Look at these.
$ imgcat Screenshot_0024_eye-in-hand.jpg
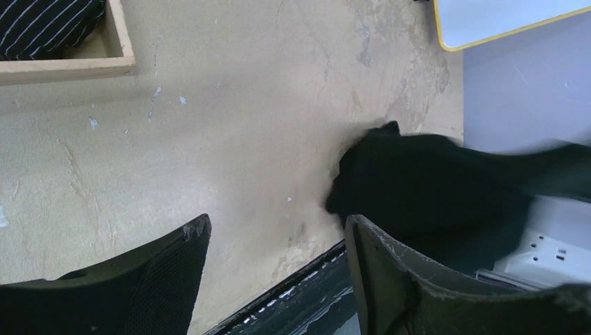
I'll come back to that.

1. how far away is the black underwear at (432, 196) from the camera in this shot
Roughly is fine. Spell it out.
Twenty-six centimetres.
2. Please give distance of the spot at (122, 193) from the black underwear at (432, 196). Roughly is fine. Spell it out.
Twenty-six centimetres.
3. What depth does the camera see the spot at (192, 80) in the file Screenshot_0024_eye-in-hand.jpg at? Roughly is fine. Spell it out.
Twenty-seven centimetres.
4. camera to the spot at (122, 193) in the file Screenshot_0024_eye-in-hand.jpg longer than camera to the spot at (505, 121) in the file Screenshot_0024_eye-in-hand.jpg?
No.
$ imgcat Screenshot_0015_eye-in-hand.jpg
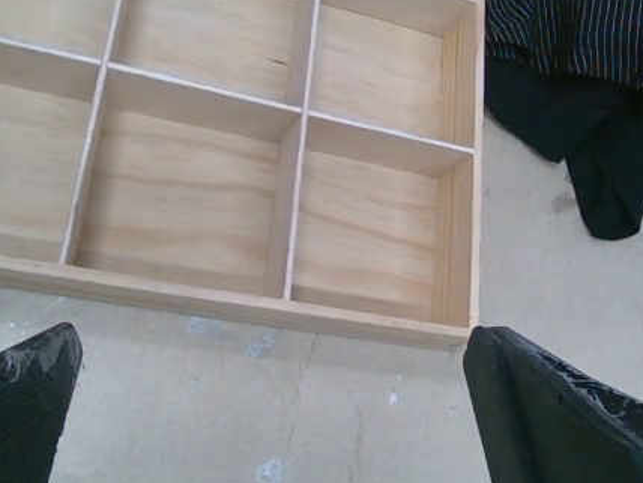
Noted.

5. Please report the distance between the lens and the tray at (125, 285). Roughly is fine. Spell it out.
Thirty-one centimetres.
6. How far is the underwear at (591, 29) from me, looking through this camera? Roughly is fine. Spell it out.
Forty-three centimetres.
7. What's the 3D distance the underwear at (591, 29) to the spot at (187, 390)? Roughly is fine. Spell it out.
Thirty-five centimetres.
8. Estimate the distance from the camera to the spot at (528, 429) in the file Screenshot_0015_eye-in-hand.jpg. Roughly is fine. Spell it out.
Twelve centimetres.
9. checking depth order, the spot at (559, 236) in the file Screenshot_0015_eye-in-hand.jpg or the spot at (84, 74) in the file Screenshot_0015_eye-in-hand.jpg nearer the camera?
The spot at (84, 74) in the file Screenshot_0015_eye-in-hand.jpg.
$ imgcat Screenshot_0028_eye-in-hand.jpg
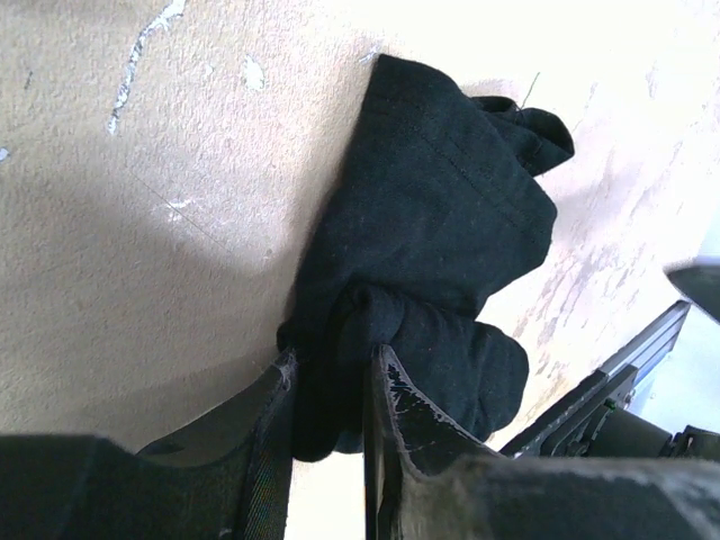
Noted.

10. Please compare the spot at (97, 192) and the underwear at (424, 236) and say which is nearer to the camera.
The spot at (97, 192).
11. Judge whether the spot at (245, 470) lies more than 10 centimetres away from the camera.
No.
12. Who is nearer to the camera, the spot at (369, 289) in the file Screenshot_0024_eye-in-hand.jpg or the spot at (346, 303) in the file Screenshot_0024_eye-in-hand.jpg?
The spot at (369, 289) in the file Screenshot_0024_eye-in-hand.jpg.
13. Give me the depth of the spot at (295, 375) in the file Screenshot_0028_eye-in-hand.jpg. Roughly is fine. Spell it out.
Twelve centimetres.
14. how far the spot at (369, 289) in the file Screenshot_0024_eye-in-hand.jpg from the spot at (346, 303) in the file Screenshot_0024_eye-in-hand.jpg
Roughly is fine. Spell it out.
Thirty-six centimetres.
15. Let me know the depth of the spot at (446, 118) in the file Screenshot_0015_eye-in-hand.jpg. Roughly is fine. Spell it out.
Forty-three centimetres.
